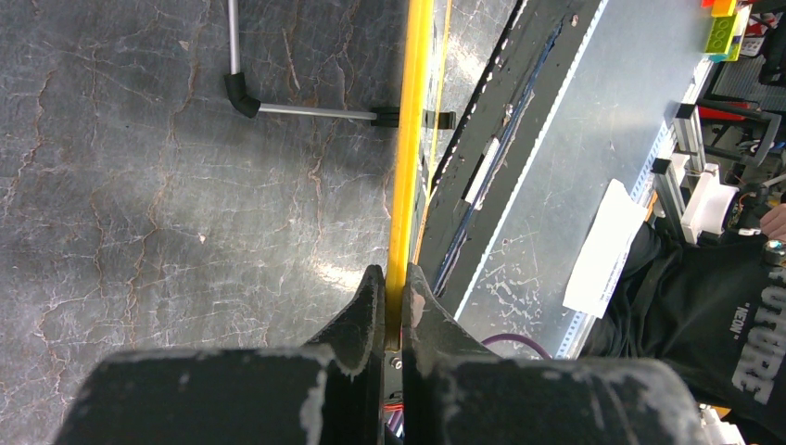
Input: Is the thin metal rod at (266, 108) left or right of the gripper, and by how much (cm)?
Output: Left by 7.6 centimeters.
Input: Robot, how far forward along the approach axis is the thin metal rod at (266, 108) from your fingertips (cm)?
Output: 12.4 centimeters.
